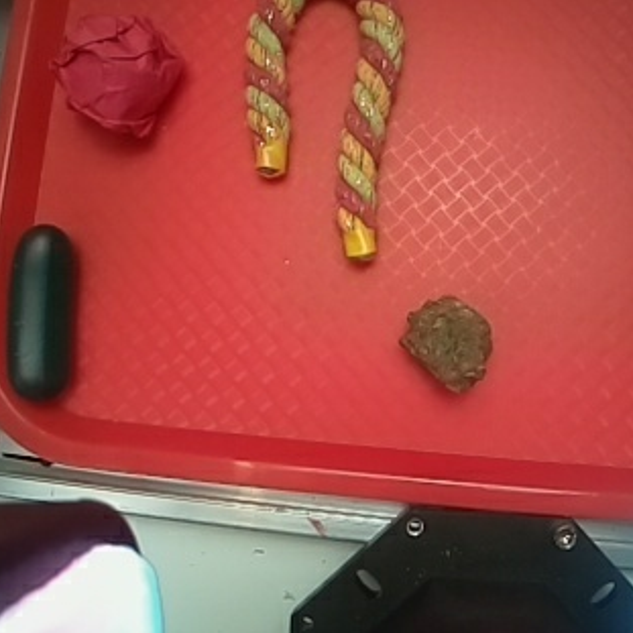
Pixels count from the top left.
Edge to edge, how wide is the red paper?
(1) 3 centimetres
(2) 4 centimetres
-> 2
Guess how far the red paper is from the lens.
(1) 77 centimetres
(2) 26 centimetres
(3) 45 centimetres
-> 2
